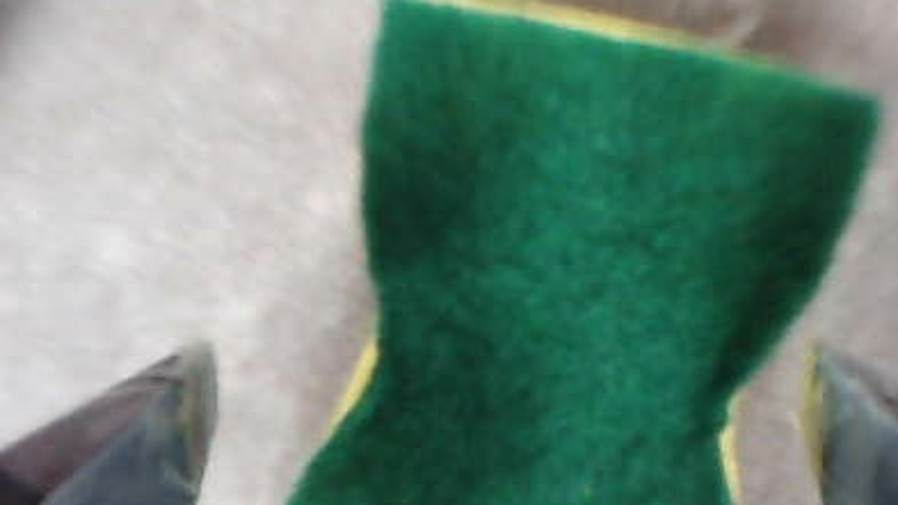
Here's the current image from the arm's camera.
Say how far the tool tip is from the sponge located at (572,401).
10 millimetres away.

